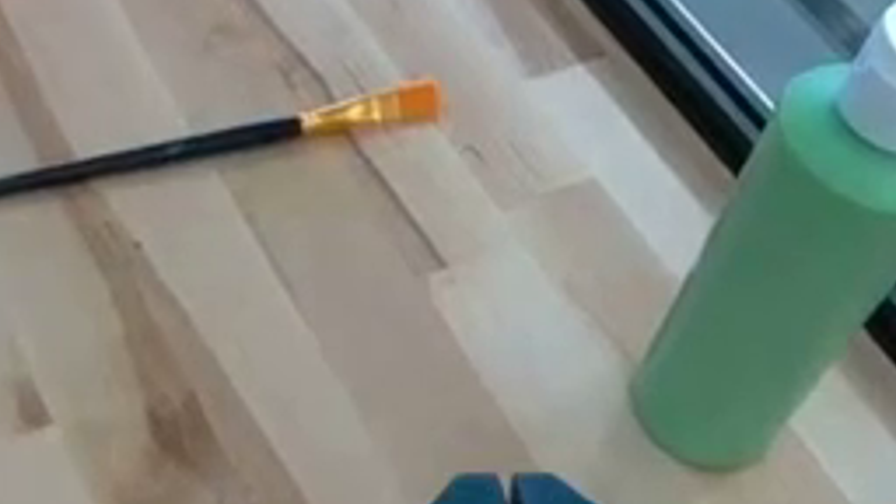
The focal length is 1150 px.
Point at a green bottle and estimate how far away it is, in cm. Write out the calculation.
Position in the image: (859, 166)
Edge pixels: (740, 184), (891, 285)
Apparent span = √((891 − 740)² + (285 − 184)²) = 182 px
True span ≈ 4.6 cm
Distance = focal length × true span / apparent span = 1150 × 4.6 / 182 = 29.1 cm
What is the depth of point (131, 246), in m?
0.397
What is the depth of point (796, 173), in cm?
27.5
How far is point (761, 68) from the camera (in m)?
1.750
